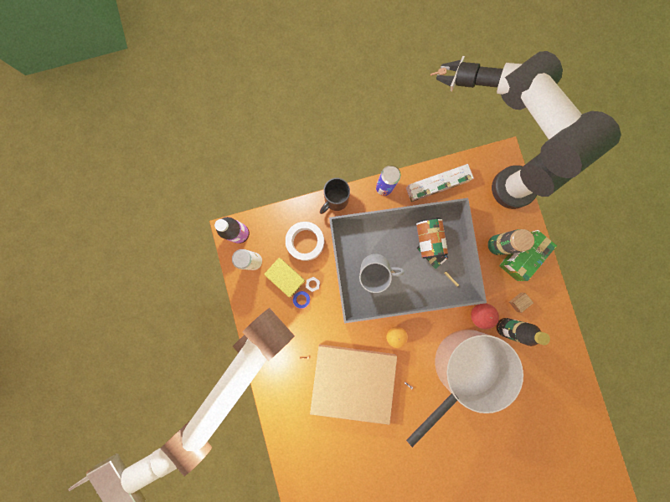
Input: depth of point (x=554, y=467)
Output: Somewhere near 96.5 cm.
Input: Distance of the mug near (x=335, y=195) from the lens?
Output: The camera is 102.4 cm from the mug near (x=335, y=195).
Input: What's the distance from my viewpoint to the box near (x=353, y=384)?
Output: 95.6 cm, roughly.
Input: Depth estimate for the pot near (x=474, y=376), please.
Output: Somewhere near 98.1 cm.
